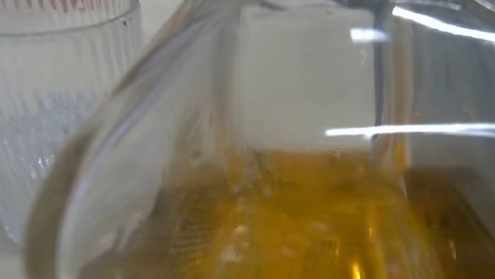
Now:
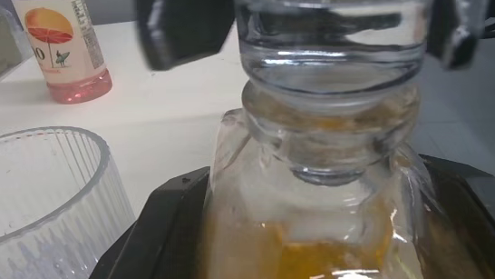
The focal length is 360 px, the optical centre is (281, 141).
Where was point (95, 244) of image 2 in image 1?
[109, 78]
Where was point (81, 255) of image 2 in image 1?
[93, 83]
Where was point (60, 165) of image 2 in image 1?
[82, 19]
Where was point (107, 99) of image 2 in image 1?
hidden
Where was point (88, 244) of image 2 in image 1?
[102, 74]
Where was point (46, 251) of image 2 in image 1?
[60, 66]
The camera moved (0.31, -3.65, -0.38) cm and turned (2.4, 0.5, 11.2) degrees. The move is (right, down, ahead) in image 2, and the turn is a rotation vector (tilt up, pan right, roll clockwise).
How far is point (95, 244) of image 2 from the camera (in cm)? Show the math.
Same point in image 1: (109, 78)
Lens distortion: small
Without the rotation = (109, 78) rotated by (-2.4, -0.5, -11.2) degrees = (98, 128)
Disparity in y = 128 − 244 = -116 px
Pixels from centre = 128 − 141 = -13 px
Depth = (focal length × move down − pixels from centre × move ahead) / disparity = (360 × (-3.65) − (-13) × (-0.38)) / (-116) = (-1314 − 4.94) / (-116) = -1318.94 / (-116) = 11.4 cm
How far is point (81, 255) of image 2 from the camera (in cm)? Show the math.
Same point in image 1: (93, 83)
Lens distortion: small
Without the rotation = (93, 83) rotated by (-2.4, -0.5, -11.2) degrees = (83, 136)
Disparity in y = 136 − 255 = -119 px
Pixels from centre = 136 − 141 = -5 px
Depth = (focal length × move down − pixels from centre × move ahead) / disparity = (360 × (-3.65) − (-5) × (-0.38)) / (-119) = (-1314 − 1.9) / (-119) = -1315.9 / (-119) = 11.1 cm
